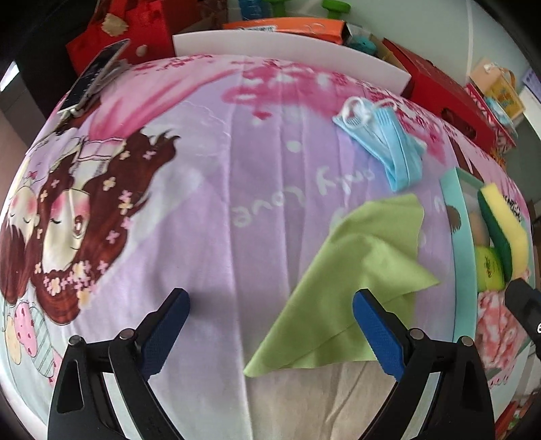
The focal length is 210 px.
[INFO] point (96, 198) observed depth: 12.9 centimeters
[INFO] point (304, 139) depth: 16.6 centimeters
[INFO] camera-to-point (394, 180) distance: 15.2 centimeters
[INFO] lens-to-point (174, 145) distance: 15.0 centimeters
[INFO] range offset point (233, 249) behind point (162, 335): 5.0 centimeters
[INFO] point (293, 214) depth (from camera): 14.0 centimeters
